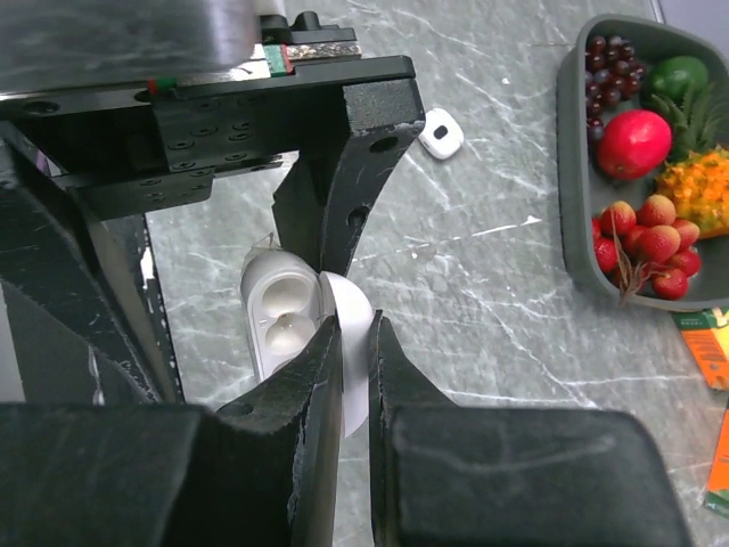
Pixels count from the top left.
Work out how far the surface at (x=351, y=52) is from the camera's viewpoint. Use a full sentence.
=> Along the camera's viewing axis, the surface at (x=351, y=52) is 11.1 cm out.
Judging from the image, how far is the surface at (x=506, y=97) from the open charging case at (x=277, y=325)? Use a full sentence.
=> The surface at (x=506, y=97) and the open charging case at (x=277, y=325) sit about 50.8 cm from each other.
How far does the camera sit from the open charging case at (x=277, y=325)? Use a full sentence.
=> The camera is separated from the open charging case at (x=277, y=325) by 14.6 cm.
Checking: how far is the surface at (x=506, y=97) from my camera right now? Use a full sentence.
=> The z-distance from the camera to the surface at (x=506, y=97) is 55.3 cm.
